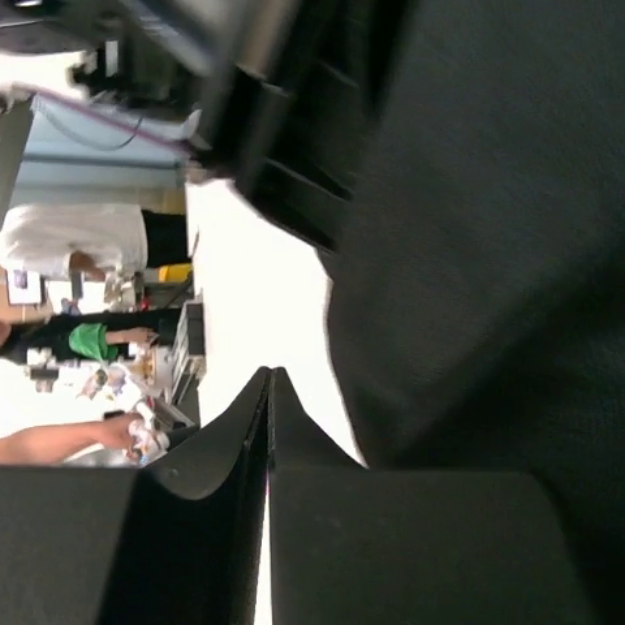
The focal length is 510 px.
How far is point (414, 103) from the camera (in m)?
0.12
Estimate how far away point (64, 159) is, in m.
3.94
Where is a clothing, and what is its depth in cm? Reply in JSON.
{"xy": [37, 237], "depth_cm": 239.4}
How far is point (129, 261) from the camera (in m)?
2.59
